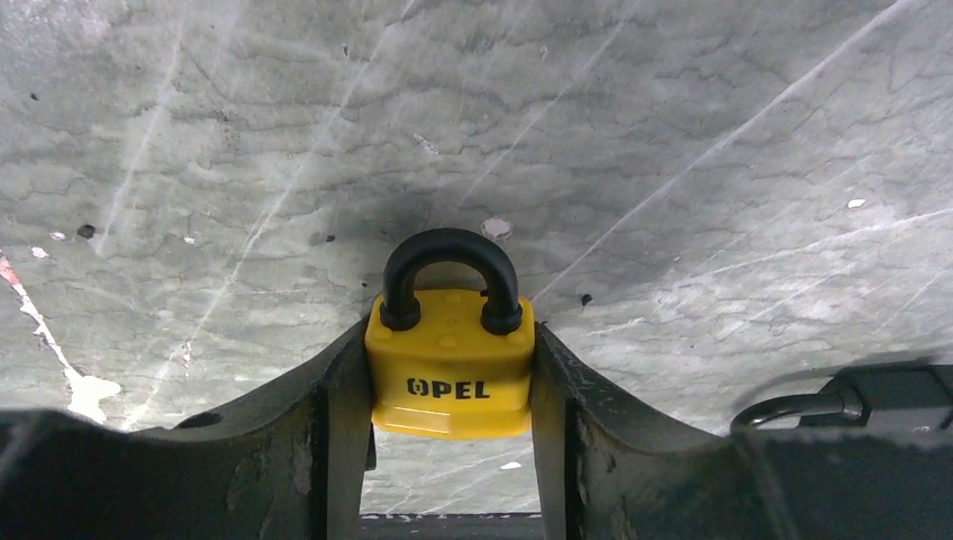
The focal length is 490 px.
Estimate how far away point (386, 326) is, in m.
0.13
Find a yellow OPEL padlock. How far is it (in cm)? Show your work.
Location: (451, 336)
Edges: (366, 334), (534, 334)
Apparent size = 534 - 366 = 168 px
Real size ≈ 4.3 cm
Depth = focal length · real size / apparent size = 490 · 4.3 / 168 = 12.5 cm
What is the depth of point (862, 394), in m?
0.19
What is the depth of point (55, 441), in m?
0.04
